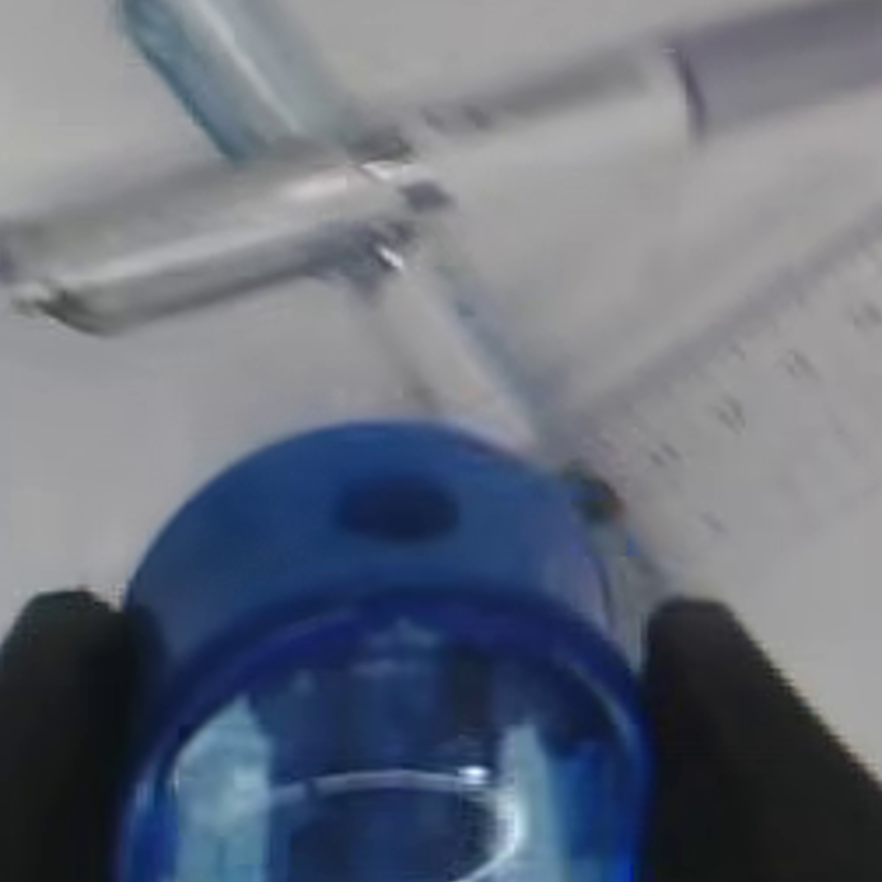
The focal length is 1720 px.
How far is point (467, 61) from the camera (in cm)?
21.6
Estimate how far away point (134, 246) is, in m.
0.20
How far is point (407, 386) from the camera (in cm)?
22.2
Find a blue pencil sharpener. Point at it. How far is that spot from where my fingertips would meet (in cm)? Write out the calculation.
Where the fingertips would meet: at (383, 727), depth: about 12.0 cm
Blue pencil sharpener: at (390, 789), depth: about 10.3 cm
Forward = object depth - fingertip depth = 10.3 - 12.0 = -1.7 cm
Right of the fingertips: about 0.0 cm
Down from the fingertips: about -0.1 cm
Straight-line distance = sqrt(forward^2 + right^2 + down^2) = sqrt((-1.7)^2 + 0.0^2 + (-0.1)^2) = 1.7 cm
